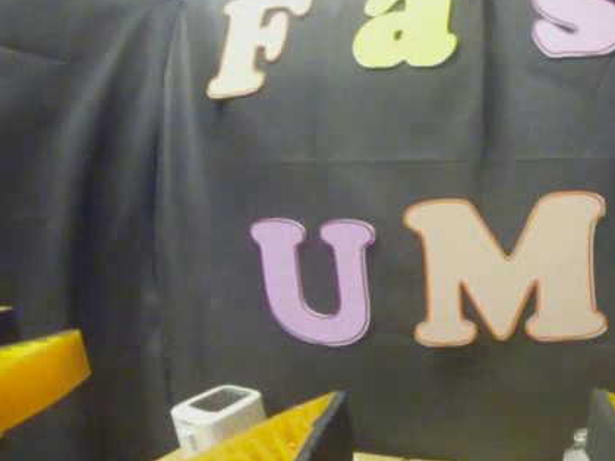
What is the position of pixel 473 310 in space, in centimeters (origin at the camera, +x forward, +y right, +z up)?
(83.0, 30.4, -17.6)

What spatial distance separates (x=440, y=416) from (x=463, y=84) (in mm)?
763

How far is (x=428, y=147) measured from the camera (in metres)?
0.857

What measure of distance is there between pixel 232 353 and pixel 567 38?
1057 mm

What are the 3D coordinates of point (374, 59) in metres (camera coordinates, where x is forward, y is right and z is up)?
(0.906, 0.119, 0.398)

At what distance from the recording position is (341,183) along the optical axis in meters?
0.939

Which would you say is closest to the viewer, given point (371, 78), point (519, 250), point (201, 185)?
point (519, 250)

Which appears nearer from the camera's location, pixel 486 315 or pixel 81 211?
pixel 486 315

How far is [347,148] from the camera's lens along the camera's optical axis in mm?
934

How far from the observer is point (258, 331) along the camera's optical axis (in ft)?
3.362

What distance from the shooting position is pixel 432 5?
85.4 cm

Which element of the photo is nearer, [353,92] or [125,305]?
[353,92]

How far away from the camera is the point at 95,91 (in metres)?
1.048

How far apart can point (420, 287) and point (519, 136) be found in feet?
1.234

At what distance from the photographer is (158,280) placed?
1.160 meters

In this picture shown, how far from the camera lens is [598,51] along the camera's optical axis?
2.352 feet

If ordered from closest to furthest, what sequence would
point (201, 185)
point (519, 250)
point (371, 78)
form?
1. point (519, 250)
2. point (371, 78)
3. point (201, 185)

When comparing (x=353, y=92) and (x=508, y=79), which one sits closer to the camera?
(x=508, y=79)

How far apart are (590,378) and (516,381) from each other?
0.477 feet

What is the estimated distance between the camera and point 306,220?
3.174ft

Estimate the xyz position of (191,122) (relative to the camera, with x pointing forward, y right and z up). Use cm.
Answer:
(112.2, -30.2, 28.9)

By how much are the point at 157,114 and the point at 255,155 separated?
39.6cm

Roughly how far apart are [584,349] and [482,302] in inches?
8.74
